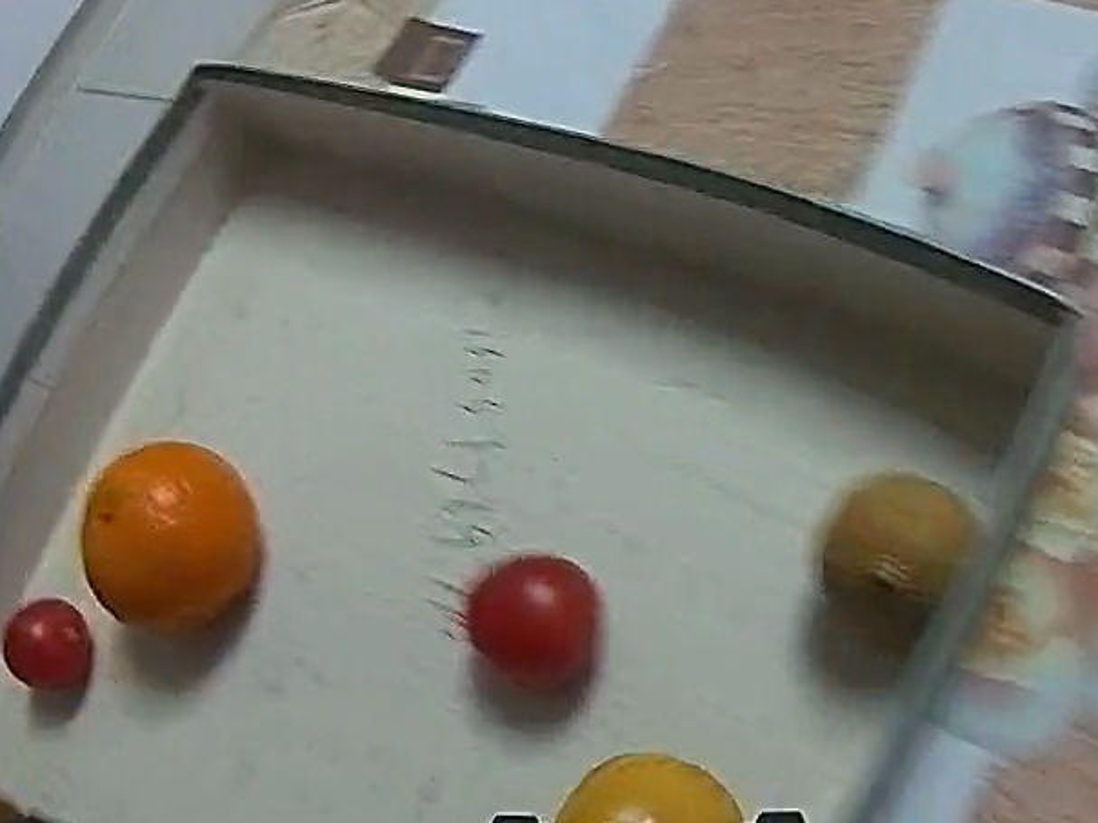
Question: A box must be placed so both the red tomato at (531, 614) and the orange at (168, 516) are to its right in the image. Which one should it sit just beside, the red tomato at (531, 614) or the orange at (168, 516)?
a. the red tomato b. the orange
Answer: b.

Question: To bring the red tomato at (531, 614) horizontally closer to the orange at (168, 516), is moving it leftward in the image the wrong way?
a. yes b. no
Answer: b.

